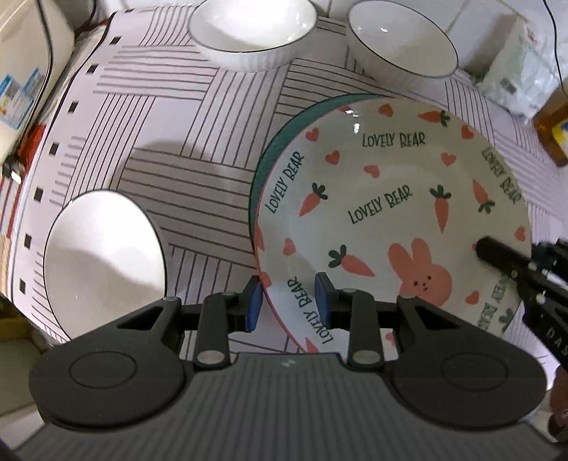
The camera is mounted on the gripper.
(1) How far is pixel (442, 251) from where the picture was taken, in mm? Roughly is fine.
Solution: 167 mm
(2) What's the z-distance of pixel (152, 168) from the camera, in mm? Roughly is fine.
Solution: 214 mm
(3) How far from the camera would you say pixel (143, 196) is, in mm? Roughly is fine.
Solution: 209 mm
